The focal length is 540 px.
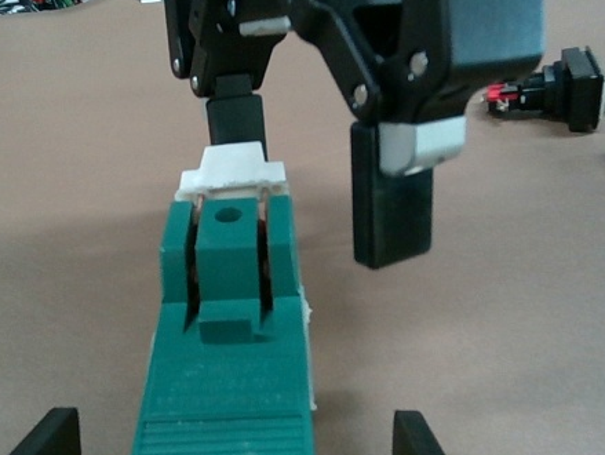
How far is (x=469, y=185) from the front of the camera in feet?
0.883

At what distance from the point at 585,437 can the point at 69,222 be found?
8.88 inches

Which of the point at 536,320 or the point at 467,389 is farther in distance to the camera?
the point at 536,320

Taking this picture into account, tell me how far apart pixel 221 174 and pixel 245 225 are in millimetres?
32

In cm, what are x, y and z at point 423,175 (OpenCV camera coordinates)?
(3.2, -1.4, 14.3)

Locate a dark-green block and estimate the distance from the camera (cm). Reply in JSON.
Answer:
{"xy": [225, 414], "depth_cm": 12.5}

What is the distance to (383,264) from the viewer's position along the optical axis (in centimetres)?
14.7

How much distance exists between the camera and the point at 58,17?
585mm

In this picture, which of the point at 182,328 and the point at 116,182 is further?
the point at 116,182

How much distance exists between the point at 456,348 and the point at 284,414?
0.082 meters

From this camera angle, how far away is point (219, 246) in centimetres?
15.4

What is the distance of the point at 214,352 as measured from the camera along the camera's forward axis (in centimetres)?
14.1

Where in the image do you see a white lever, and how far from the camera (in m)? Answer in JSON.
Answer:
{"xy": [233, 171], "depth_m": 0.186}

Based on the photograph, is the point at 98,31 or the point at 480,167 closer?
the point at 480,167

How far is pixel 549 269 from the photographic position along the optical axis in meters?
0.216

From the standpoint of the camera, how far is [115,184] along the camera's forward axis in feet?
0.922

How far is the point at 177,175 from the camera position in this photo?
0.286 metres

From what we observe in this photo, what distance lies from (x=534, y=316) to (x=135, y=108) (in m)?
0.283

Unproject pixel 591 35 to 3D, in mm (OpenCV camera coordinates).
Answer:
(236, -157, 453)
